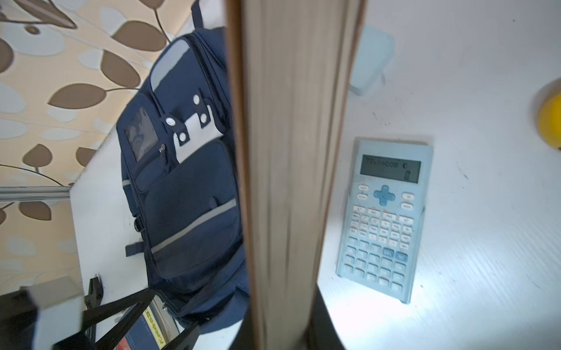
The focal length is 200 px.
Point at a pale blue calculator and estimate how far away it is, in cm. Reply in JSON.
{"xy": [384, 213], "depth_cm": 22.2}
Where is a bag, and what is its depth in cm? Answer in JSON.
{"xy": [174, 123], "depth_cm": 34.2}
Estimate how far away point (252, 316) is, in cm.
6.7
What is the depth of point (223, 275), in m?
0.28
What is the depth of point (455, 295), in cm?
20.2
